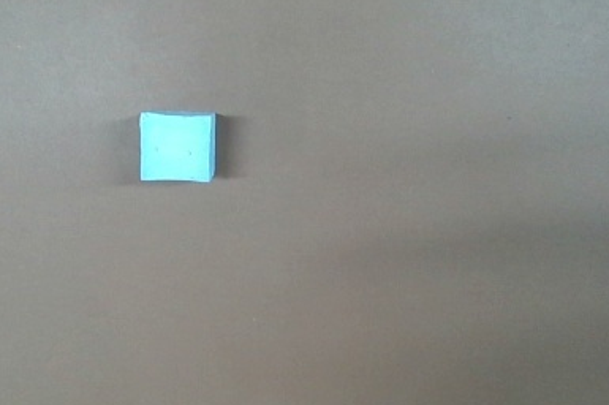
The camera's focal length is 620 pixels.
The true width of the blue block is 63 millimeters.
The photo places the blue block at a depth of 530 millimeters.
